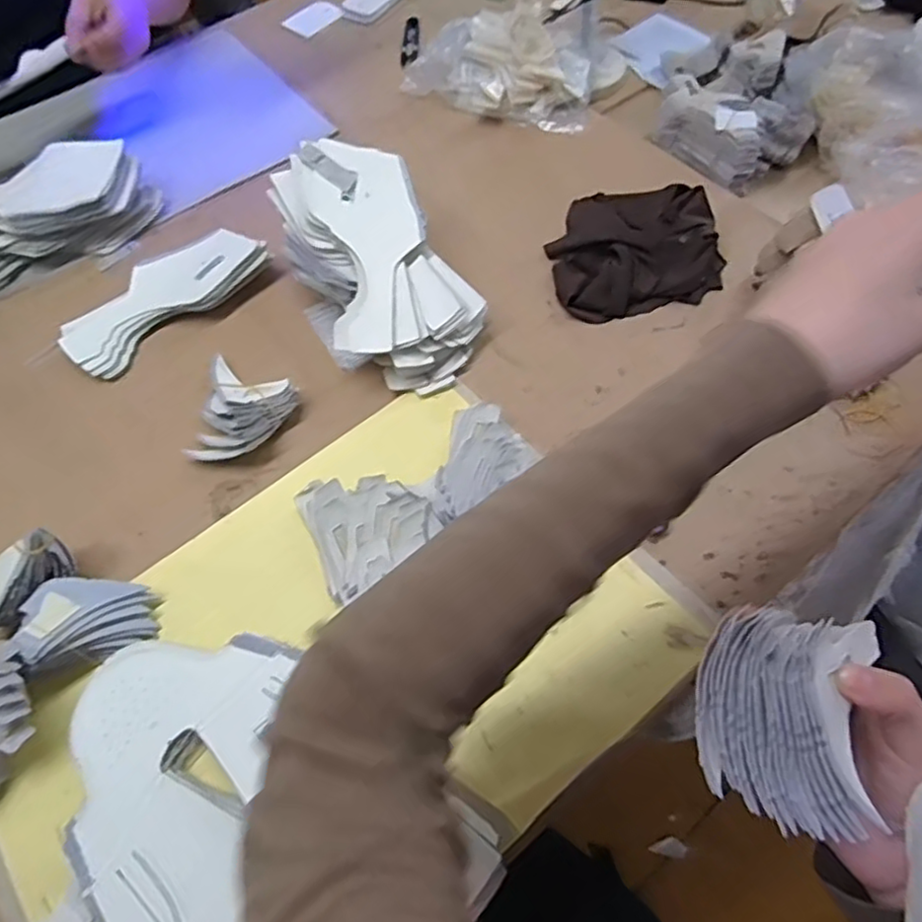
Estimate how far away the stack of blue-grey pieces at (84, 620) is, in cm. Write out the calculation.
Edges: (11, 636), (161, 603)
Actual size ~ 10.9 cm
Size in the image = sqrt((161 - 11)**2 + (636 - 603)**2) = 154 px
Focal length ~ 660 px
Depth = focal length * actual size / size in the image = 660 * 10.9 / 154 = 46.7 cm
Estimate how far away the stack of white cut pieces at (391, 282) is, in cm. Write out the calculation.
Edges: (301, 144), (443, 388)
Actual size ~ 24.8 cm
Size in the image = sqrt((443 - 301)**2 + (388 - 144)**2) = 282 px
Depth = focal length * actual size / size in the image = 660 * 24.8 / 282 = 58.0 cm
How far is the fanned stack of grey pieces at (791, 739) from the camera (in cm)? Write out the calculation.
Edges: (785, 610), (785, 836)
Actual size ~ 10.2 cm
Size in the image = 836 - 610 = 226 px
Depth = focal length * actual size / size in the image = 660 * 10.2 / 226 = 29.8 cm
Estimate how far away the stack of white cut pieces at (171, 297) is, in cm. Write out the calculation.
Edges: (73, 363), (249, 237)
Actual size ~ 20.6 cm
Size in the image = sqrt((249 - 73)**2 + (363 - 237)**2) = 216 px
Depth = focal length * actual size / size in the image = 660 * 20.6 / 216 = 62.9 cm
